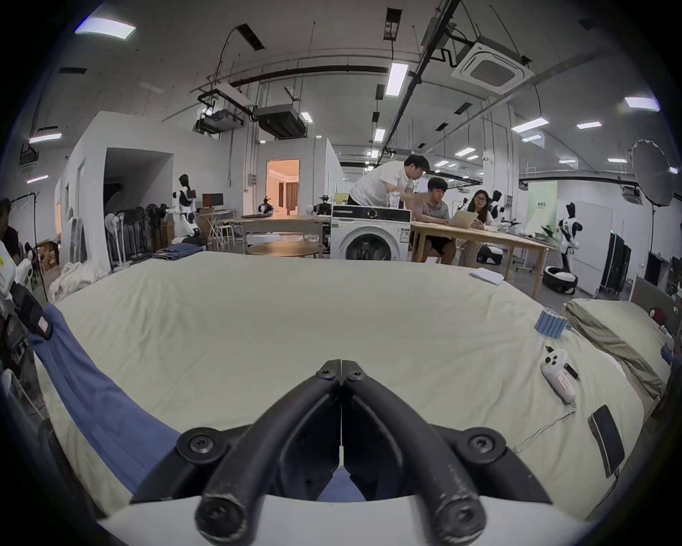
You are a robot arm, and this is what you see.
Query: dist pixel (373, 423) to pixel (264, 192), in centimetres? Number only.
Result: 701.6
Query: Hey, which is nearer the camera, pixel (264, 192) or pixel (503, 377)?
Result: pixel (503, 377)
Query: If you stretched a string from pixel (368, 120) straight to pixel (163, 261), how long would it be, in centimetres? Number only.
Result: 867.1
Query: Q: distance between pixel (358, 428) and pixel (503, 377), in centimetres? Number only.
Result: 36.9
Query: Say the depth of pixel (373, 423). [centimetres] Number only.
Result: 6.3
